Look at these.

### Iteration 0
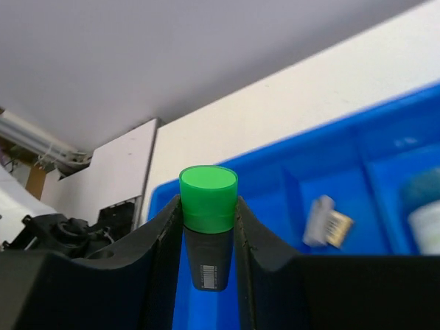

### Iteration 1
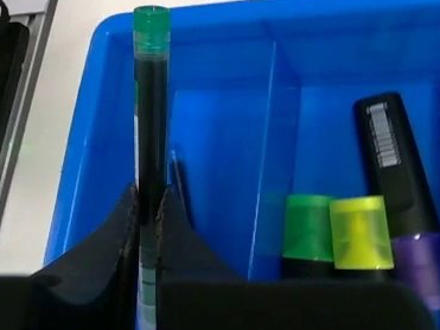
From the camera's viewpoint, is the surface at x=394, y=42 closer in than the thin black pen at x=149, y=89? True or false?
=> False.
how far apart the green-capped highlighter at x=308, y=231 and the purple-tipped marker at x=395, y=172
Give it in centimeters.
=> 5.0
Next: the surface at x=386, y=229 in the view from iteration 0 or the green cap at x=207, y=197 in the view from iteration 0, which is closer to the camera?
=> green cap at x=207, y=197 in the view from iteration 0
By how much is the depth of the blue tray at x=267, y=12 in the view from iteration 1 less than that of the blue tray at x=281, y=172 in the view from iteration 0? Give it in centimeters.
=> 10.9
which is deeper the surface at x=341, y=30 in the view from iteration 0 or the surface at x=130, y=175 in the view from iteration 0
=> surface at x=130, y=175 in the view from iteration 0
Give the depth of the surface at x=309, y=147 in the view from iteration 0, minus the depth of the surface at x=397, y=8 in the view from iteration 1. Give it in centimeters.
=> 10.6
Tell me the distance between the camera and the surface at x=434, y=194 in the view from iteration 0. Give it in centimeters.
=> 21.3
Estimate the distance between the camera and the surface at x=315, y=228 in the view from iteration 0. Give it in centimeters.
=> 29.0
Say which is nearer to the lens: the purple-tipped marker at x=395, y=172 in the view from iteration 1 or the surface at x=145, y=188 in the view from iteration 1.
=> surface at x=145, y=188 in the view from iteration 1
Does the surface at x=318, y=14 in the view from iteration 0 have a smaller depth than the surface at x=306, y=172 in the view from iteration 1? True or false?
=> False.
